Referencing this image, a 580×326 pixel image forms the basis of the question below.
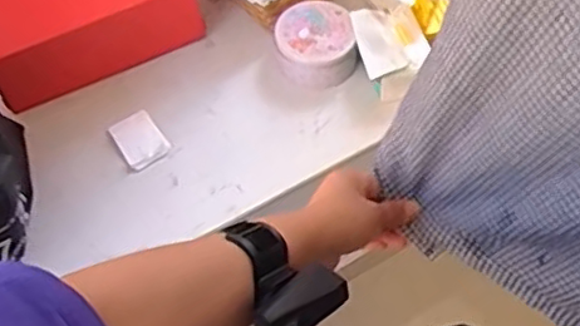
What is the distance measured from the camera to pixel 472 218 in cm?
59.4

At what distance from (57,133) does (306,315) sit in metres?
0.788

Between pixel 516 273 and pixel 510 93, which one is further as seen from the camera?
pixel 516 273

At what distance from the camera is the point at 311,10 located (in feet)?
3.875

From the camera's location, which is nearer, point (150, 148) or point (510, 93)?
point (510, 93)

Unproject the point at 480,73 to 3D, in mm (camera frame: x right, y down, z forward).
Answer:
(138, -65, 520)

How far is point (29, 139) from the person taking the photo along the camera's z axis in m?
1.166

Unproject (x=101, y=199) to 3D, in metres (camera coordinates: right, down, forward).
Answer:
(-0.279, 0.055, 1.124)

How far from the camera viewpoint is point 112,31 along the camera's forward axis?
1151 millimetres

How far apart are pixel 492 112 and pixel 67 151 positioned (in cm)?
80.9

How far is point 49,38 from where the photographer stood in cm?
111.4

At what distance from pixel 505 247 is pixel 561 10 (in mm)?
220

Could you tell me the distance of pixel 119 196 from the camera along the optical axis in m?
1.128

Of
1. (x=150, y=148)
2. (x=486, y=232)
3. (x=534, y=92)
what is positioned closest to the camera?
(x=534, y=92)

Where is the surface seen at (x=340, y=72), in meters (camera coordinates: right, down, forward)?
(0.081, -0.145, 1.160)

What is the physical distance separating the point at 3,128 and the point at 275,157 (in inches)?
16.35

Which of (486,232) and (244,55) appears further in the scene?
(244,55)

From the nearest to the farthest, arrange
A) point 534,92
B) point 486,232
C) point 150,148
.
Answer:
point 534,92
point 486,232
point 150,148

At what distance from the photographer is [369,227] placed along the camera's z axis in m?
0.604

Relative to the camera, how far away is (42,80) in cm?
117.1

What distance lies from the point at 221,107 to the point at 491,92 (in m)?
0.718

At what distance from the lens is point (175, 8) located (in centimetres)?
116.8

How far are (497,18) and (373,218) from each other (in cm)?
20.3
